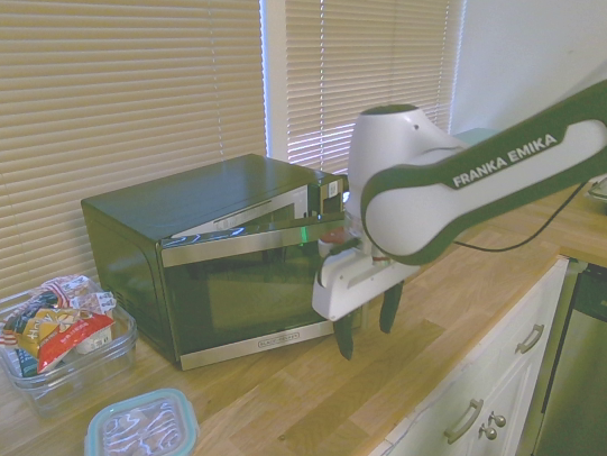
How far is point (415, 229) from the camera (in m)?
0.406
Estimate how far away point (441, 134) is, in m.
0.490
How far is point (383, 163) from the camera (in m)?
0.509
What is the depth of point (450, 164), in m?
0.381
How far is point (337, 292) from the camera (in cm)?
55.2
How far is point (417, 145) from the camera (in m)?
0.497
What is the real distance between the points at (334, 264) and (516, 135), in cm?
26.3
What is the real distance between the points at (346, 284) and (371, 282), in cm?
5.0
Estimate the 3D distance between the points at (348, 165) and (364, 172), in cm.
2.9
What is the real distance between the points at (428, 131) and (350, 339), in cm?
30.1
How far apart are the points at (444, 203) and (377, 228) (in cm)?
6.9
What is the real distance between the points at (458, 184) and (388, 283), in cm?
27.2
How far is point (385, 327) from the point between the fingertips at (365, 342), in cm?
4.2
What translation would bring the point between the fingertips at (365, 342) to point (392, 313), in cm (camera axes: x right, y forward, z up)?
4.1, 0.2, 4.2
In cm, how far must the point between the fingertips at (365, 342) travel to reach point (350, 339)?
6.0
